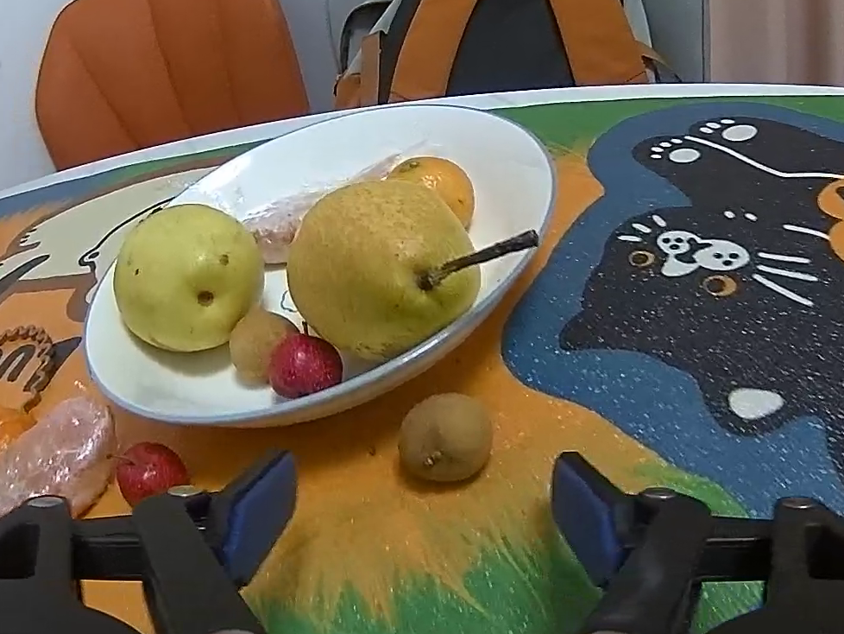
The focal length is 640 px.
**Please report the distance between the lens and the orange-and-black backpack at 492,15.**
60.7 cm

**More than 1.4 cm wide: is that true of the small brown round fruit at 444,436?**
Yes

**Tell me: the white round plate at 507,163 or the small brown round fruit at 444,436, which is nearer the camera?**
The small brown round fruit

